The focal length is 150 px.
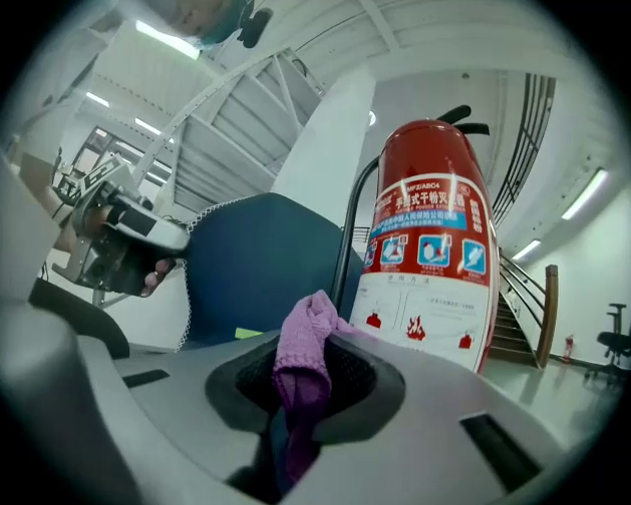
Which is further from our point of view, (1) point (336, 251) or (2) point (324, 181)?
(2) point (324, 181)

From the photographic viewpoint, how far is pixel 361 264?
42.0cm

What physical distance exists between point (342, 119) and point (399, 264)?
863 mm

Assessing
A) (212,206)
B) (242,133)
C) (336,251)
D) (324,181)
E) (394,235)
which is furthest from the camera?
(242,133)

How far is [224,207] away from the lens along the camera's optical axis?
253 millimetres

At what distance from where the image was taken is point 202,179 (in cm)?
81.1

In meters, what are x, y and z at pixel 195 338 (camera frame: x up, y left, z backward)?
(-0.168, 0.235, -0.222)

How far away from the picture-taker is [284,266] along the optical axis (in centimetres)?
33.1

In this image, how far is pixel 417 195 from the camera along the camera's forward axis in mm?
97

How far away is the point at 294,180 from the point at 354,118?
23.81 inches

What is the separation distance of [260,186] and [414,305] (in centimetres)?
85.6

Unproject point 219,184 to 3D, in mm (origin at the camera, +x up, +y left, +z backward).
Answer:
(449, 629, -842)

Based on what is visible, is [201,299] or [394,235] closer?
[394,235]

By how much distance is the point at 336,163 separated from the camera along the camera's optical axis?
59.4cm

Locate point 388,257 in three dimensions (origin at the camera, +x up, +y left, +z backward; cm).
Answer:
(-0.3, -5.3, -10.3)

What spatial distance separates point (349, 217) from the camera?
195mm

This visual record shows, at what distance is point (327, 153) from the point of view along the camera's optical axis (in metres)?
0.562

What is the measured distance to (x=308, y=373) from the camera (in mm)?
70

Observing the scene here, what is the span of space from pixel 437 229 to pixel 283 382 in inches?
5.13

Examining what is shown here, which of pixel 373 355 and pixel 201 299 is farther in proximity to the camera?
pixel 201 299

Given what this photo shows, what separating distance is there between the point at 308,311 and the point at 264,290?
0.212 m

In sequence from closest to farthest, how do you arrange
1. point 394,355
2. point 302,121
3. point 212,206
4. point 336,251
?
point 394,355, point 212,206, point 336,251, point 302,121

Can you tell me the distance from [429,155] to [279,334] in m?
0.182
